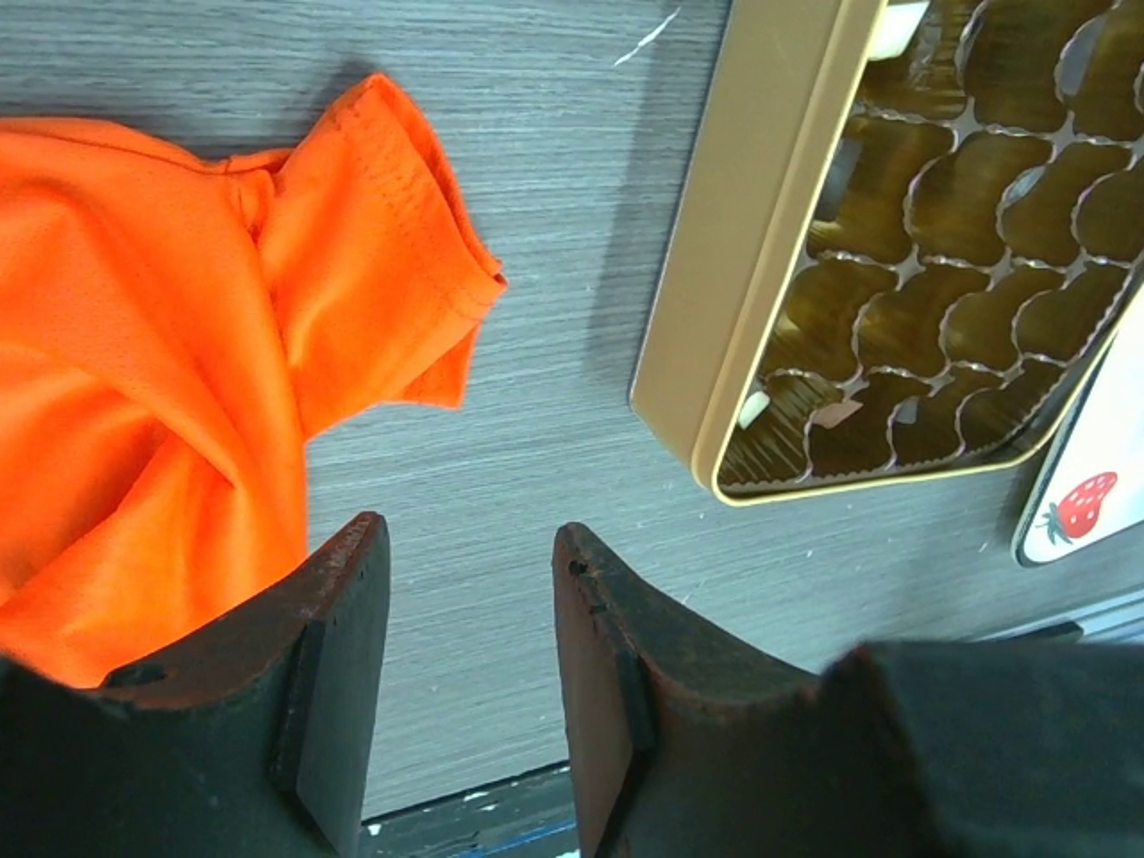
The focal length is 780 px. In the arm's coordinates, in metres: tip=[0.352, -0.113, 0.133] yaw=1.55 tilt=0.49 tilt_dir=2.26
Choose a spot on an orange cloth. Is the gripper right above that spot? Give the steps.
Orange cloth: at (61, 320)
Going straight down, the gripper lands at: (349, 333)
Gap right in the image ≈ -0.071 m
Gap up in the image ≈ 0.018 m
Image right, in the arm's axes = (cos(yaw), sin(yaw)) = (cos(1.55), sin(1.55)) = (0.021, 1.000)
Image up, in the arm's axes = (-sin(yaw), cos(yaw)) = (-1.000, 0.021)
Move = gap right × image right + gap up × image up = -0.071 × (0.021, 1.000) + 0.018 × (-1.000, 0.021) = (-0.019, -0.071) m
Target = tip + move = (0.352, -0.113) + (-0.019, -0.071) = (0.333, -0.184) m
Distance to move = √((-0.019)² + (-0.071)²) = 0.073 m
Lined up (within 0.02 m)? 0.073 ≥ 0.02, so no
